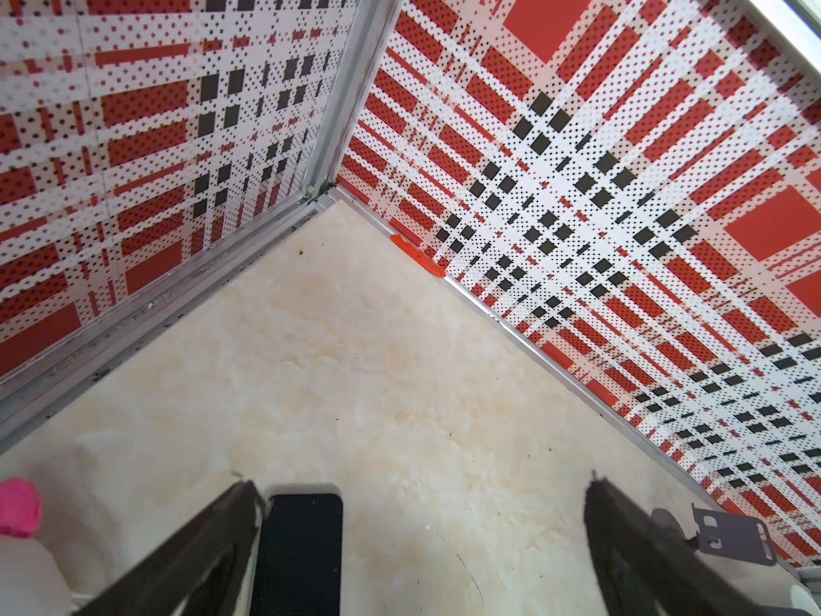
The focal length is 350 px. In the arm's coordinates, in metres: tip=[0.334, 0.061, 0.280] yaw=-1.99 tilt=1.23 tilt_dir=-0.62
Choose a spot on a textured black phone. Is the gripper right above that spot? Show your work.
Textured black phone: pixel (302, 550)
Spot straight below the gripper: (250, 583)
Gap right in the picture ≈ 0.035 m
Gap up in the picture ≈ 0.022 m
Picture right, in the arm's axes = (cos(yaw), sin(yaw)) = (cos(-1.99), sin(-1.99)) = (-0.407, -0.913)
Picture up, in the arm's axes = (-sin(yaw), cos(yaw)) = (0.913, -0.407)
Move = gap right * picture right + gap up * picture up = 0.035 * (-0.407, -0.913) + 0.022 * (0.913, -0.407) = (0.006, -0.041) m
Target = tip + move = (0.334, 0.061) + (0.006, -0.041) = (0.340, 0.020) m
Distance to move = sqrt(0.006^2 + (-0.041)^2) = 0.041 m
Lined up (within 0.02 m)? 0.041 >= 0.02, so no
